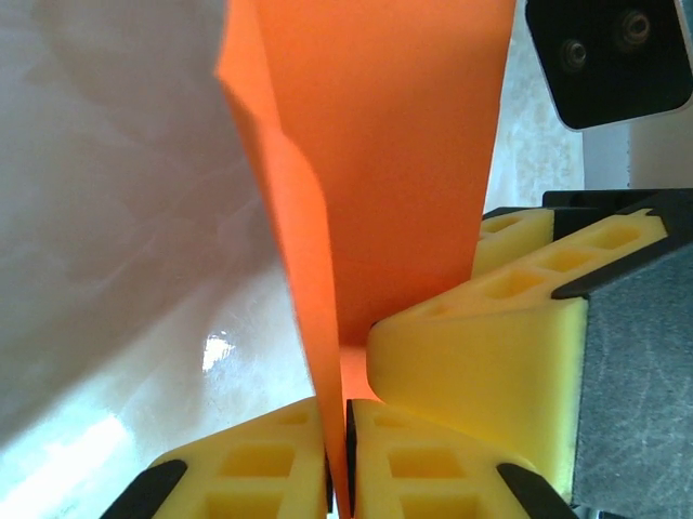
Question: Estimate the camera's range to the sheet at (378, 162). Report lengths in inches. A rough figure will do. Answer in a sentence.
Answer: From the viewpoint of this photo, the sheet at (378, 162) is 4 in away.

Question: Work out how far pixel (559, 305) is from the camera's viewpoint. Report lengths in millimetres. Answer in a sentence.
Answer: Relative to the camera, pixel (559, 305) sits at a depth of 66 mm.

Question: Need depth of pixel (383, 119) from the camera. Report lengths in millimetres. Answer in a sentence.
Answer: Pixel (383, 119) has a depth from the camera of 93 mm.

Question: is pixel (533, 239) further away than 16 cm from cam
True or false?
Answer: False.

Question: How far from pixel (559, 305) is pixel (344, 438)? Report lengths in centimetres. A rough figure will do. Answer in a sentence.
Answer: The distance separating pixel (344, 438) and pixel (559, 305) is roughly 4 cm.

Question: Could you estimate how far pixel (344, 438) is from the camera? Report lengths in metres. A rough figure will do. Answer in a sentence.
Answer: The distance between the lens and pixel (344, 438) is 0.07 m.

